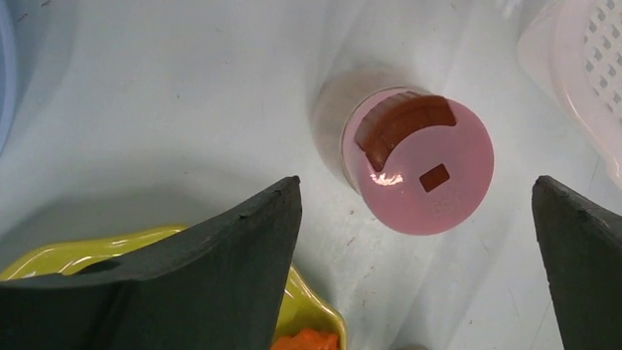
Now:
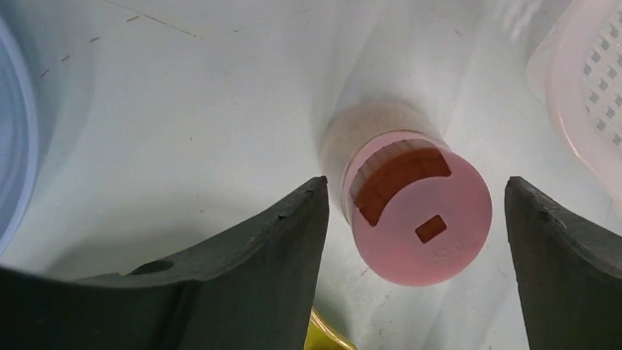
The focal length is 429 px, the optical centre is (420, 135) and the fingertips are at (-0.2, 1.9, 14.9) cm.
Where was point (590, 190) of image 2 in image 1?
[573, 159]
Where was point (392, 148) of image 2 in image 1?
[399, 97]
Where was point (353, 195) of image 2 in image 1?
[358, 142]
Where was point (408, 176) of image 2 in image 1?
[414, 124]
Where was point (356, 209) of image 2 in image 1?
[362, 154]
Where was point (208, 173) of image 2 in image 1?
[194, 134]
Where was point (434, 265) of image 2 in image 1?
[437, 215]
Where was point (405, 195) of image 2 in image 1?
[410, 143]
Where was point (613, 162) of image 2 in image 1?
[607, 125]
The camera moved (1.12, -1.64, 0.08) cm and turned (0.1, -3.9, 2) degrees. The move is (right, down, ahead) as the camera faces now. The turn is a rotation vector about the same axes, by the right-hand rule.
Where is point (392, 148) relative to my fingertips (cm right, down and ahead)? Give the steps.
In image 1: (399, 97)
Lens distortion: small
Corrected for the turn = (399, 97) rotated by (-0.1, 3.9, -2) degrees = (427, 98)
Shift in y = 98 - 148 = -50 px
Pixels from centre = 98 - 135 = -37 px
Depth = (focal length · move down - pixels from centre · move ahead) / shift = (429 · (-1.64) - (-37) · 0.08) / (-50) = (-703.56 - (-2.96)) / (-50) = -700.6 / (-50) = 14.0 cm
Right of the camera = (x - centre x) · depth / focal length = (392 - 420) · 14.0 / 429 = -0.9 cm
Down from the camera = (y - centre y) · depth / focal length = (148 - 135) · 14.0 / 429 = 0.4 cm
From the fingertips = (right, down, depth) - fingertips = (-0.9, 0.4, 14.0) - (-0.2, 1.9, 14.9) = (-0.7, -1.5, -0.9) cm
Between the fingers? maybe
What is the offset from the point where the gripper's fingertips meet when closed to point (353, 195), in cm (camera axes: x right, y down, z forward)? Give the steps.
In image 1: (358, 142)
Lens distortion: small
Corrected for the turn = (358, 142) rotated by (-0.1, 3.9, -2) degrees = (388, 144)
Shift in y = 144 - 195 = -51 px
Pixels from centre = 144 - 135 = 9 px
Depth = (focal length · move down - pixels from centre · move ahead) / shift = (429 · (-1.64) - 9 · 0.08) / (-51) = (-703.56 - 0.72) / (-51) = -704.28 / (-51) = 13.8 cm
Right of the camera = (x - centre x) · depth / focal length = (353 - 420) · 13.8 / 429 = -2.2 cm
Down from the camera = (y - centre y) · depth / focal length = (195 - 135) · 13.8 / 429 = 1.9 cm
From the fingertips = (right, down, depth) - fingertips = (-2.2, 1.9, 13.8) - (-0.2, 1.9, 14.9) = (-2.0, 0.0, -1.1) cm
Between the fingers? yes
